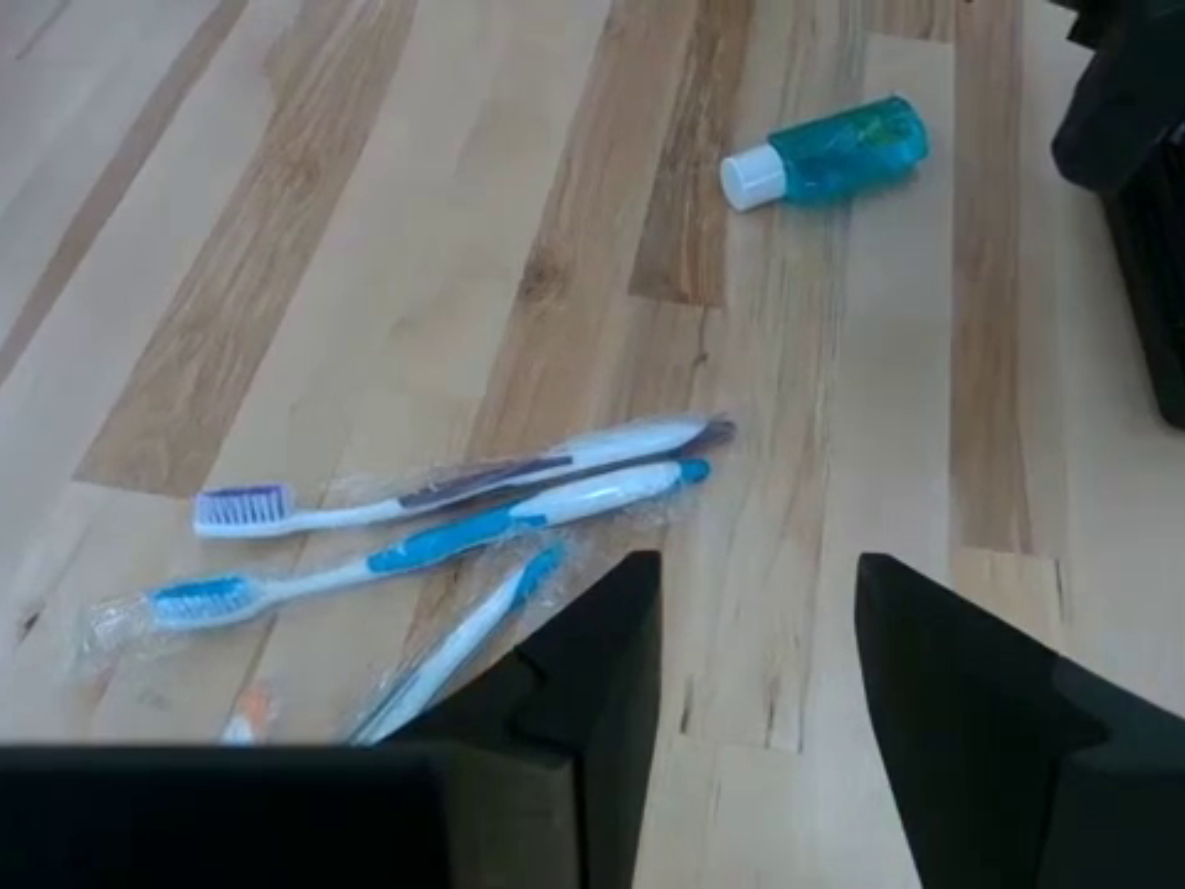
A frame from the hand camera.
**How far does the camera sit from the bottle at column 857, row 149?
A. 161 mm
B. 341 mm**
B.

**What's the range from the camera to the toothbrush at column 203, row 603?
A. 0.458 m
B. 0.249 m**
B.

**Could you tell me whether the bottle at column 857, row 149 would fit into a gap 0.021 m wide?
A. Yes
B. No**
B.

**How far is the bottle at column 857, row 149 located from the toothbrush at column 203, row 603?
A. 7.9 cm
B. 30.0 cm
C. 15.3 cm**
B.

